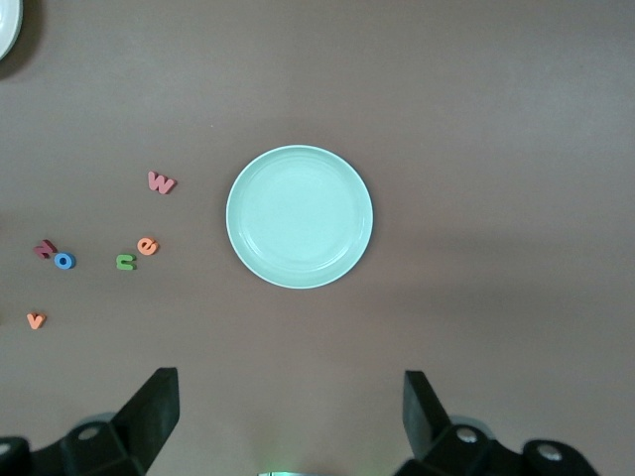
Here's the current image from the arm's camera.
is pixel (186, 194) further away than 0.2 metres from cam Yep.
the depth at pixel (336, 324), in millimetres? Somewhere near 584 millimetres.
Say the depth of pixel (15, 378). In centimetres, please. It's roughly 61.7 centimetres from the lens.
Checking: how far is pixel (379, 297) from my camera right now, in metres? Somewhere near 0.572 metres.
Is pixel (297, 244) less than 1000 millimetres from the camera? Yep.
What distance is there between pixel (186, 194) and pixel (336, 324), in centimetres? 29.1 centimetres
